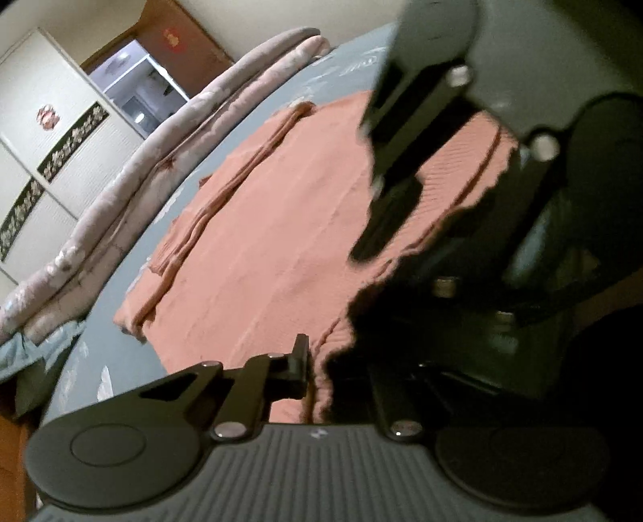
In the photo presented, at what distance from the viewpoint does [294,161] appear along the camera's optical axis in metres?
0.376

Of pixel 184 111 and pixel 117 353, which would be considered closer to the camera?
pixel 117 353

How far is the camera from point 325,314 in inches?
7.73

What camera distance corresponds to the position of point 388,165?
0.107m

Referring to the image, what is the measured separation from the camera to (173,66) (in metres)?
2.334

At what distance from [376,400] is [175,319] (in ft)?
0.981

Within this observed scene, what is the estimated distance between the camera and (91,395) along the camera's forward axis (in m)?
0.371

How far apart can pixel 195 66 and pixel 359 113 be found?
9.303 feet

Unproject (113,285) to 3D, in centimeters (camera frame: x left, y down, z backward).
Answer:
(54.6, 4.0, -66.7)

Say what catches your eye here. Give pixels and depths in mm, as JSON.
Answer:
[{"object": "rolled pink floral quilt", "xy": [133, 173], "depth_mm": 767}, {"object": "salmon-pink knitted sweater", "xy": [273, 225], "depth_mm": 303}]

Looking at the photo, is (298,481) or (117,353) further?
(117,353)

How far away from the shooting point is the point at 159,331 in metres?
0.316

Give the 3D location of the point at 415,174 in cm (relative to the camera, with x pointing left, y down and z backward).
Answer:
(-3.8, -3.8, -10.8)

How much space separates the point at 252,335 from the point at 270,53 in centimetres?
118.0

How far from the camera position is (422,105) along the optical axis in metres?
0.089

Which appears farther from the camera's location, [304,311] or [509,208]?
[304,311]

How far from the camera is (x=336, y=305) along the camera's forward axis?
196 mm

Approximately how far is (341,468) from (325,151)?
0.344m
